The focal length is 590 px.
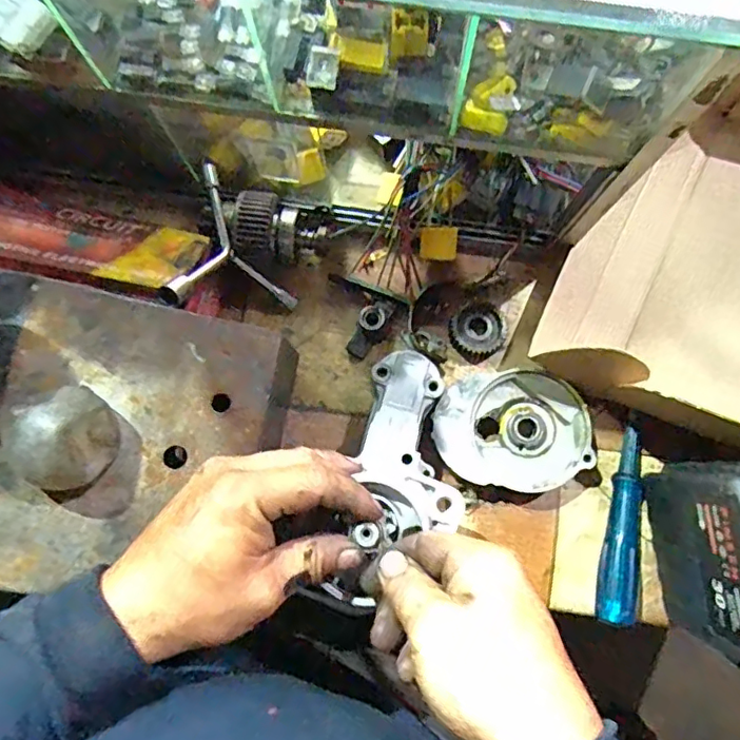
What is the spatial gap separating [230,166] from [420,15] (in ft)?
0.716

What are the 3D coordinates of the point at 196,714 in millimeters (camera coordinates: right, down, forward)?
(-81, 161, 276)

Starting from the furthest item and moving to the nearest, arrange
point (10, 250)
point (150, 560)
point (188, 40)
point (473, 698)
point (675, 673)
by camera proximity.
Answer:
1. point (675, 673)
2. point (10, 250)
3. point (188, 40)
4. point (150, 560)
5. point (473, 698)

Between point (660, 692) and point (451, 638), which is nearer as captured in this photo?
point (451, 638)

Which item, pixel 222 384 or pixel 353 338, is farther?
pixel 353 338

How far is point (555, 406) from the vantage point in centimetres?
43.7

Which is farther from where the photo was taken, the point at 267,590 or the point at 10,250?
the point at 10,250

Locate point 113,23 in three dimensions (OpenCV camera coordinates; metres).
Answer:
(-0.145, -0.195, 0.334)

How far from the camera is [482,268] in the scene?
1.572ft

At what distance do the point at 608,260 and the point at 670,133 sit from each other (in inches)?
6.73

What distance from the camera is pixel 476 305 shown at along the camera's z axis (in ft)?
1.535

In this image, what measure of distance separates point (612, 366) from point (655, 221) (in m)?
0.143

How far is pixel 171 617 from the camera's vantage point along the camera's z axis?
0.924 ft

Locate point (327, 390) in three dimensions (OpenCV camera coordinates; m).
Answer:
(-0.033, 0.016, 0.463)

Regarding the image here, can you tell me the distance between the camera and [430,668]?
10.33 inches

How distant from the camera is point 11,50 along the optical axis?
32.2 cm

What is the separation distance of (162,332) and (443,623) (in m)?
0.237

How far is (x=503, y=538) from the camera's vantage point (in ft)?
1.442

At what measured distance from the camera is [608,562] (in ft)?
1.367

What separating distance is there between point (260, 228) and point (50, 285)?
0.148 m

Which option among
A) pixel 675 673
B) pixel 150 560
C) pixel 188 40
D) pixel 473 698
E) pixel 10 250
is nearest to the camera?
pixel 473 698

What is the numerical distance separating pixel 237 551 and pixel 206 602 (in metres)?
0.028

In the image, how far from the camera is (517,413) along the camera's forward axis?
1.433 feet
